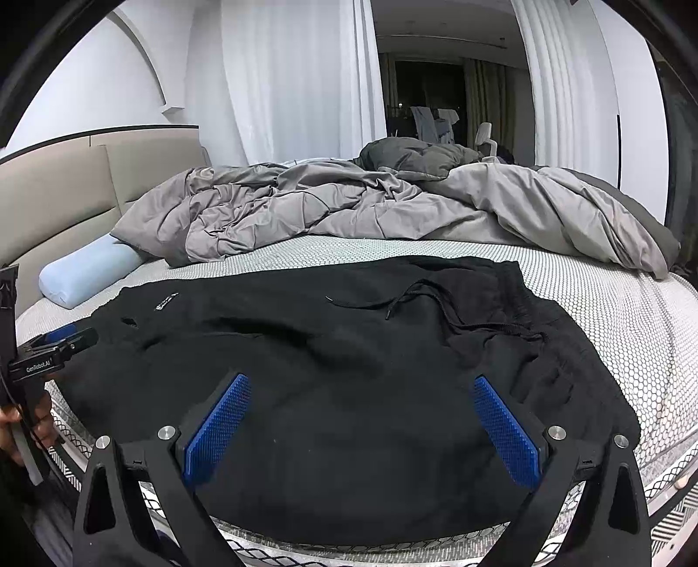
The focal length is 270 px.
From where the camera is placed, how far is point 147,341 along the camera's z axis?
0.288m

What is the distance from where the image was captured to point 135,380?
0.223 m

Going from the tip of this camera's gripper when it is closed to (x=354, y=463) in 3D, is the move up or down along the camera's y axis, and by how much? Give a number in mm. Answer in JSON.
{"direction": "down", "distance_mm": 70}

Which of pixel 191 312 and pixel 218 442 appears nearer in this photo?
pixel 218 442

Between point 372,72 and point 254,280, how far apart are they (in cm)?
188.8

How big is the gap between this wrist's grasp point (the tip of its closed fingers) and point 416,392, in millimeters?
88

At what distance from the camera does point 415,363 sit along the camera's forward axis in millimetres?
223

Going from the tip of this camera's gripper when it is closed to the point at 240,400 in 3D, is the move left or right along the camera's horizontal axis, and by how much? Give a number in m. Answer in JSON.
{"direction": "left", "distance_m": 0.051}

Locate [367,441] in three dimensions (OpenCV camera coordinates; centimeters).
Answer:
(0.6, 9.7, 16.3)

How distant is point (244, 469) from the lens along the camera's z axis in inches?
5.66

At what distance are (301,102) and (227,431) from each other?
7.555 feet

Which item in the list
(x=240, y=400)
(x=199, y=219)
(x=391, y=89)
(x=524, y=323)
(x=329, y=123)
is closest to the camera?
(x=240, y=400)

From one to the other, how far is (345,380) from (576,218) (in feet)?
1.996

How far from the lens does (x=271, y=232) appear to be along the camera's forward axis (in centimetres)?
75.1

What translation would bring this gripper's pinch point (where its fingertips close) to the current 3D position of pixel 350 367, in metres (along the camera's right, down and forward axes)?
(-0.008, 0.024, 0.099)

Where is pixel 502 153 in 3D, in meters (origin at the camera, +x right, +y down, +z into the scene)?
(1.683, -1.679, 2.456)

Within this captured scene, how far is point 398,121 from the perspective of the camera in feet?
12.168

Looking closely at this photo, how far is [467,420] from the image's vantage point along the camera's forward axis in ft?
0.536

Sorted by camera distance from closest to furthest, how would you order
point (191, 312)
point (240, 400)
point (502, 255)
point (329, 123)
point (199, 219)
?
point (240, 400)
point (191, 312)
point (502, 255)
point (199, 219)
point (329, 123)

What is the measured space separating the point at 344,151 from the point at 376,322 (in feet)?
6.130

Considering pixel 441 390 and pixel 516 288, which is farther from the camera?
pixel 516 288

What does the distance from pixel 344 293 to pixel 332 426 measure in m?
0.232

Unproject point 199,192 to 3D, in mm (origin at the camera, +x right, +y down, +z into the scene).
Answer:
(-608, -405, 842)

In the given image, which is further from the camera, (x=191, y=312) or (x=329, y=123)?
(x=329, y=123)

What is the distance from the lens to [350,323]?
288 mm

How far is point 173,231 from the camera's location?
74.2 centimetres

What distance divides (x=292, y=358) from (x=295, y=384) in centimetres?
3.6
